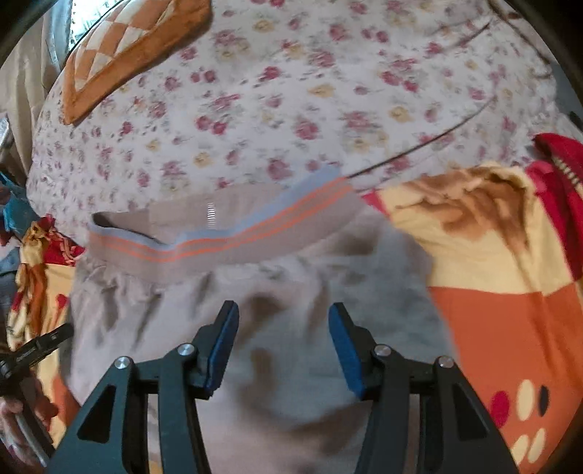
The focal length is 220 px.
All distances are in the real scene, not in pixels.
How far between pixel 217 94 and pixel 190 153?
9.6 cm

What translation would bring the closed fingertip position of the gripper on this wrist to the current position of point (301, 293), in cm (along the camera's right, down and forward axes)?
(1.3, -0.5, 2.7)

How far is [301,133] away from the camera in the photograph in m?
0.239

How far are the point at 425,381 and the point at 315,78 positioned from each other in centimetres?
31.2

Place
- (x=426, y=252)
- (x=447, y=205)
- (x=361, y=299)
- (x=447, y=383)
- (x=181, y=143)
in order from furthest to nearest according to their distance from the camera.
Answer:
(x=181, y=143), (x=447, y=205), (x=426, y=252), (x=361, y=299), (x=447, y=383)

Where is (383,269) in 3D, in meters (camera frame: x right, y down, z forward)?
(0.076, 0.015, 0.155)

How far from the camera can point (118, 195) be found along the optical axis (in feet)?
1.045

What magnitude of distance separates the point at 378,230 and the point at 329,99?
0.574ft

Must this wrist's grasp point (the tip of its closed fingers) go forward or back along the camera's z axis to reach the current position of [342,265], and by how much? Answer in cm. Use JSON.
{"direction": "forward", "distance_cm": 3.8}

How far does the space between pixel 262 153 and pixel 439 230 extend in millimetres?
226

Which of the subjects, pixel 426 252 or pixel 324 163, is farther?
pixel 324 163

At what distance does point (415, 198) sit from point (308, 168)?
0.430 ft

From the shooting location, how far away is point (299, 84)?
22.8 cm

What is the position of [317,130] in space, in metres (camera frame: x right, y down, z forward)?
(0.041, -0.139, 0.235)

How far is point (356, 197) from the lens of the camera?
184 mm

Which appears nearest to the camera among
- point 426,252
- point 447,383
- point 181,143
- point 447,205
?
point 447,383

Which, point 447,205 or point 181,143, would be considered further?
point 181,143

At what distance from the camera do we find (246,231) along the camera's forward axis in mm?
198

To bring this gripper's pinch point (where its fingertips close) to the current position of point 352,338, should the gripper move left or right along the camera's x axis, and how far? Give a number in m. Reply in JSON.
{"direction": "right", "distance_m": 0.029}

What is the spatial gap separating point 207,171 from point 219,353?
0.828 ft

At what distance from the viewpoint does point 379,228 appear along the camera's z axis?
174 mm

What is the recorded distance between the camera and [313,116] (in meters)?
0.231

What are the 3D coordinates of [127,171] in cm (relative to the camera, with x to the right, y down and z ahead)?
(-26.4, -13.3, 30.0)

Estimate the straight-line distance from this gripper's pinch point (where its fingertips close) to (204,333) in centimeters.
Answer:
5.3

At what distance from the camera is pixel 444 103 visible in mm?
182

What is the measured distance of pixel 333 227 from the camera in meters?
0.182
